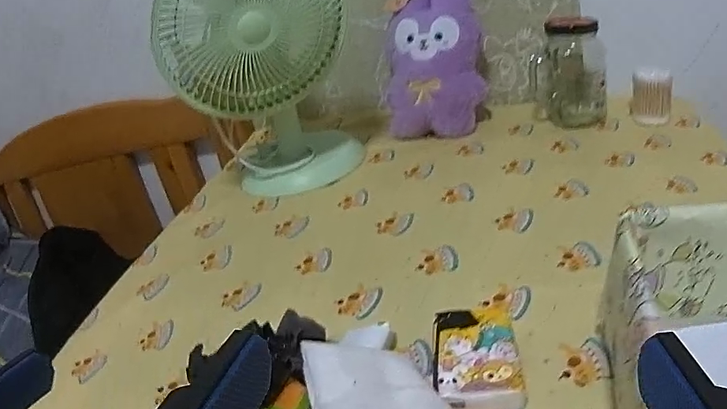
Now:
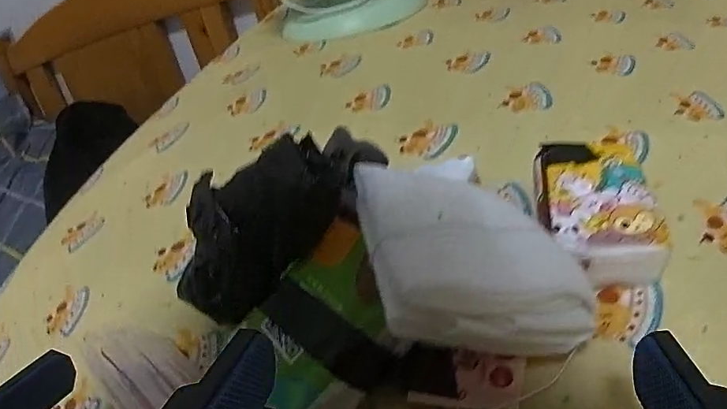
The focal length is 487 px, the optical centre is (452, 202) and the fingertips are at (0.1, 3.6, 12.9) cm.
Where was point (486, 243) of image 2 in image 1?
[386, 398]
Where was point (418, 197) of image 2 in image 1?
[342, 367]
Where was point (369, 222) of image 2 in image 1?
[311, 384]
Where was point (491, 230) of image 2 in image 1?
[391, 388]
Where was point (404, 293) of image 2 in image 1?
out of view
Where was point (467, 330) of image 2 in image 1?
out of view
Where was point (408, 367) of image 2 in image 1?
out of view
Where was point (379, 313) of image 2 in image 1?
out of view
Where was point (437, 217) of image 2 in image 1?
[353, 383]
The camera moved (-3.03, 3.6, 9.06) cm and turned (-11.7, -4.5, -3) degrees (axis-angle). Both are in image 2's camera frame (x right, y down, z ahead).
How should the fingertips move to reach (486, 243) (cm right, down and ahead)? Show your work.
Same point in image 1: (386, 398)
Lens distortion: too large to triangulate
Depth by eye: about 15.8 cm
Right of the camera = (x - centre x) * depth / focal length = (486 - 452) * 15.8 / 487 = 1.1 cm
Down from the camera = (y - centre y) * depth / focal length = (243 - 202) * 15.8 / 487 = 1.3 cm
From the fingertips = (right, down, depth) - fingertips = (1.1, 1.3, 15.8) - (0.1, 3.6, 12.9) = (1.0, -2.3, 2.9) cm
Would the fingertips close on that exact spot? no
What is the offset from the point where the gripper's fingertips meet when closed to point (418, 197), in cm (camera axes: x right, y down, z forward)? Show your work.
Same point in image 1: (342, 367)
Lens distortion: too large to triangulate
Depth by eye: about 17.3 cm
Right of the camera = (x - centre x) * depth / focal length = (418 - 452) * 17.3 / 487 = -1.2 cm
Down from the camera = (y - centre y) * depth / focal length = (197 - 202) * 17.3 / 487 = -0.2 cm
From the fingertips = (right, down, depth) - fingertips = (-1.2, -0.2, 17.3) - (0.1, 3.6, 12.9) = (-1.3, -3.8, 4.4) cm
Would the fingertips close on that exact spot? no
